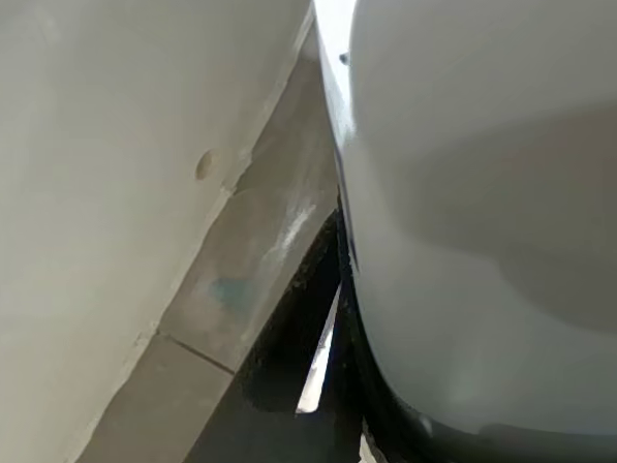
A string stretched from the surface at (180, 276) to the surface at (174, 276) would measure 0.3 centimetres.
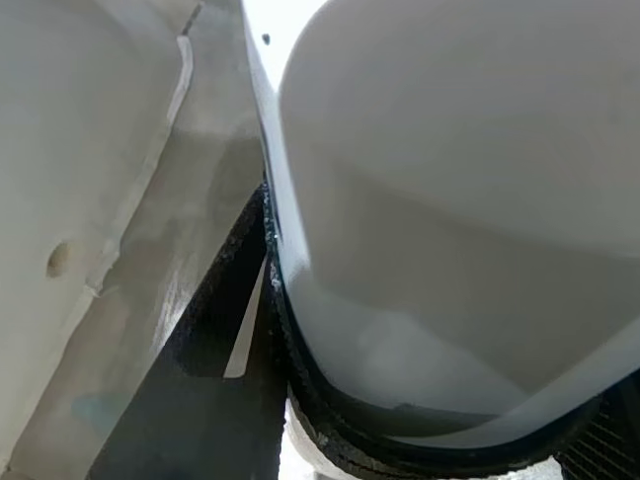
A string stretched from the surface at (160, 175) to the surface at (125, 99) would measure 4.3 centimetres.
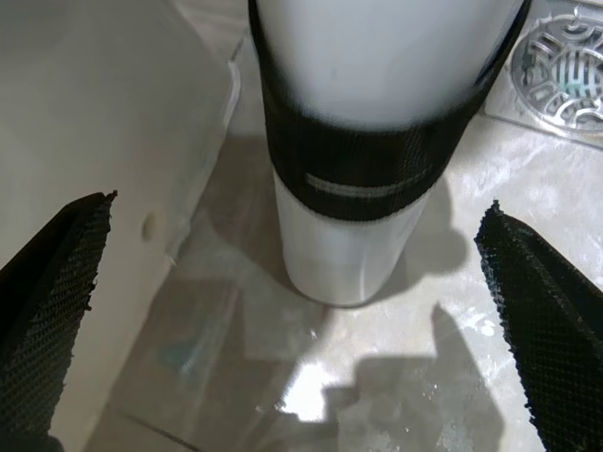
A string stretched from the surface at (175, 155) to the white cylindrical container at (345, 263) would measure 12.3 centimetres.
